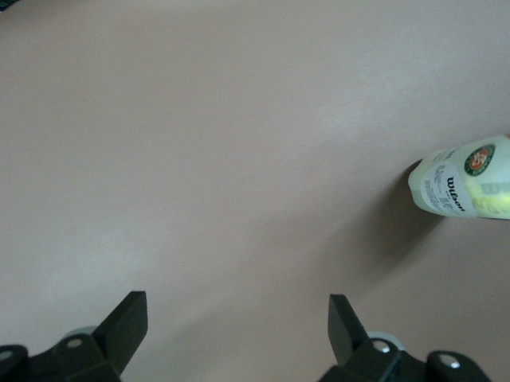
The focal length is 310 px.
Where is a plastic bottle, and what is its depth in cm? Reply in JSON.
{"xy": [463, 182], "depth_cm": 26.5}
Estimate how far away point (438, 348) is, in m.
0.36
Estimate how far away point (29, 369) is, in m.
0.10
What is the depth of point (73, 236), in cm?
35.7
